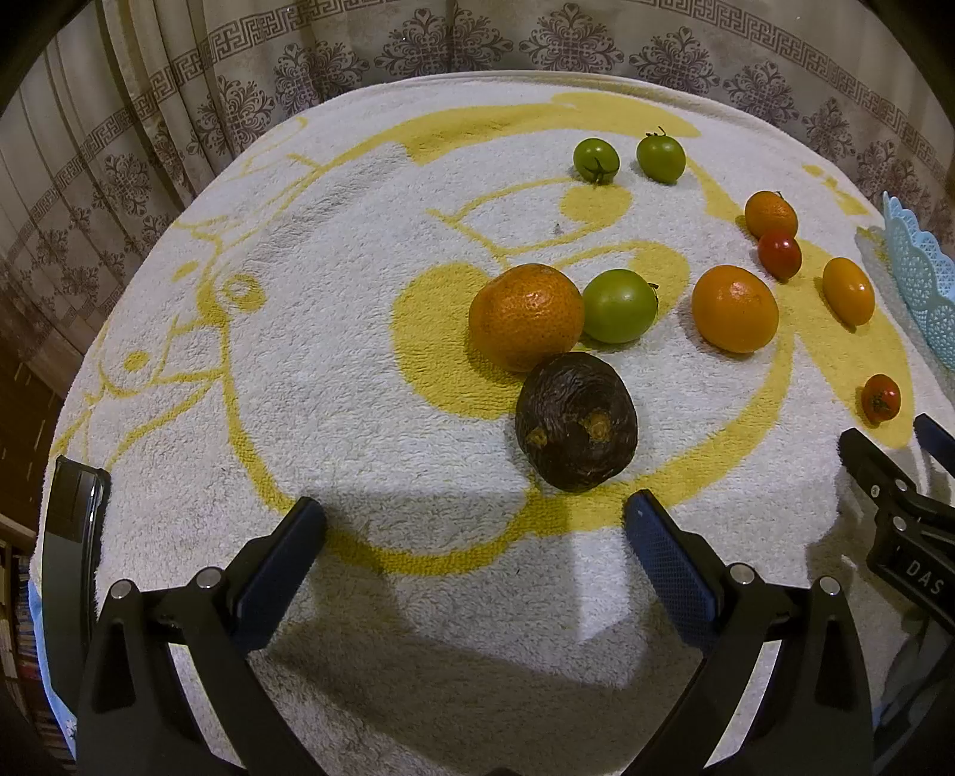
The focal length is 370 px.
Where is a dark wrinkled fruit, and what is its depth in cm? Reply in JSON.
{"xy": [575, 421], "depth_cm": 9.8}
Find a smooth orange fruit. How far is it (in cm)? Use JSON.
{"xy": [525, 316], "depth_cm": 10.8}
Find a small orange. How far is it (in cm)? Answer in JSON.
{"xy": [764, 219], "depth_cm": 15.0}
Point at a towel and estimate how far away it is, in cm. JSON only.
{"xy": [476, 618], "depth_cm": 9.4}
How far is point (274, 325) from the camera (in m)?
0.149
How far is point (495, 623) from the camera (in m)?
0.093
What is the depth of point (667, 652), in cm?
8.3
